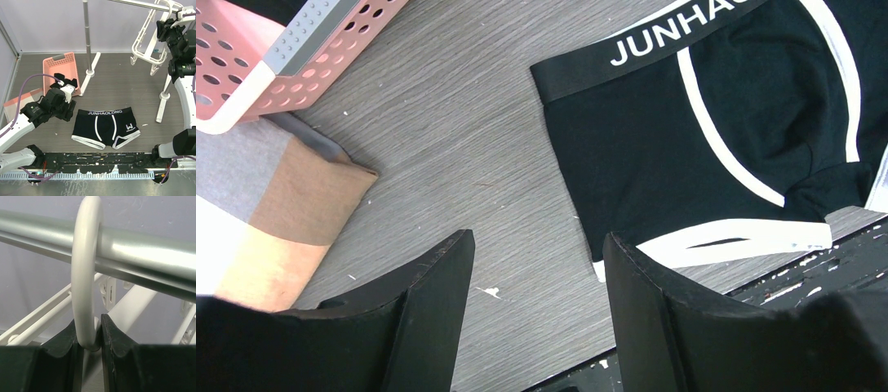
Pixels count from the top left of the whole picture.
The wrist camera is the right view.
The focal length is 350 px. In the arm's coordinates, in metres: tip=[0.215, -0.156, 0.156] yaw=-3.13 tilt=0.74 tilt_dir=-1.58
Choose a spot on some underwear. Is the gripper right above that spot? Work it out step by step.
Underwear: pixel (685, 139)
Where the gripper would land: (534, 197)
Offset right in the image: about 0.121 m
Offset up in the image: about 0.049 m
Image right, in the arm's axes = (cos(yaw), sin(yaw)) = (cos(-3.13), sin(-3.13)) = (-1.000, -0.012)
Image up, in the arm's axes = (-sin(yaw), cos(yaw)) = (0.012, -1.000)
Move = offset right * image right + offset up * image up = 0.121 * (-1.000, -0.012) + 0.049 * (0.012, -1.000) = (-0.120, -0.050) m
Goal = tip + move = (0.215, -0.156) + (-0.120, -0.050) = (0.095, -0.206) m
Length of the move = sqrt((-0.120)^2 + (-0.050)^2) = 0.130 m
Lined up (within 0.02 m)? 0.130 >= 0.02, so no
